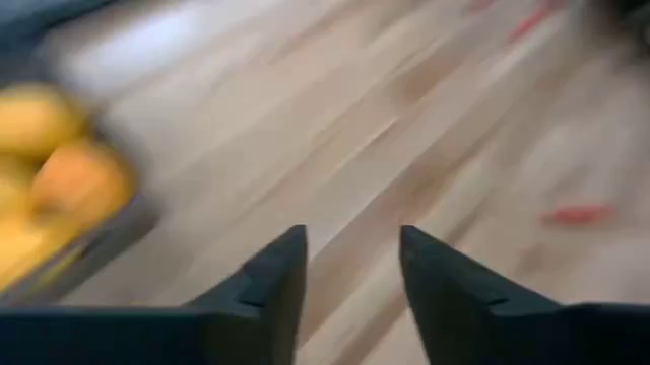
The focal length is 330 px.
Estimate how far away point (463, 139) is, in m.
0.36
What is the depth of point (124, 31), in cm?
32.4
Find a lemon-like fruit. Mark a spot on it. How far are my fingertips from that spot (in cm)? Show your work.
Where the fingertips would meet: pixel (357, 242), depth ~ 11.0 cm
Lemon-like fruit: pixel (42, 121), depth ~ 23.1 cm
Forward = object depth - fingertip depth = 23.1 - 11.0 = 12.1 cm
Right of the fingertips ~ -21.3 cm
Down from the fingertips ~ -6.5 cm
Distance = sqrt(forward**2 + right**2 + down**2) = sqrt(12.1**2 + (-21.3)**2 + (-6.5)**2) = 25.3 cm
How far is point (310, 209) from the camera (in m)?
0.30
